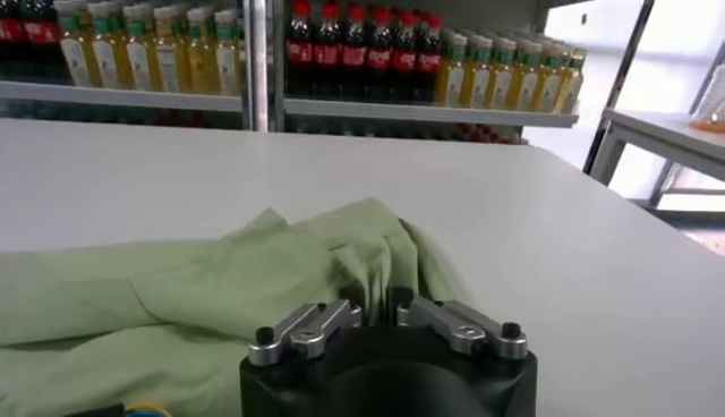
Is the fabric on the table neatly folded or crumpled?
The fabric is crumpled.
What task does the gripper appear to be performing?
Handling a piece of fabric.
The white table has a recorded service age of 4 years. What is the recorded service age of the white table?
4 years.
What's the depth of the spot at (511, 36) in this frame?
Its depth is about 116.7 centimeters.
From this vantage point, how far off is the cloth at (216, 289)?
It's about 22.3 centimeters away.
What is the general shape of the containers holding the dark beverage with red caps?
They are roughly cylindrical and narrow towards the top.
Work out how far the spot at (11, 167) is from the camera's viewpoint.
Maybe 36.6 centimeters.
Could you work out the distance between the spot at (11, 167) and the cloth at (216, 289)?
Somewhere around 30.9 centimeters.
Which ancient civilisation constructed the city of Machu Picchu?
Machu Picchu was constructed by the Inca civilisation.
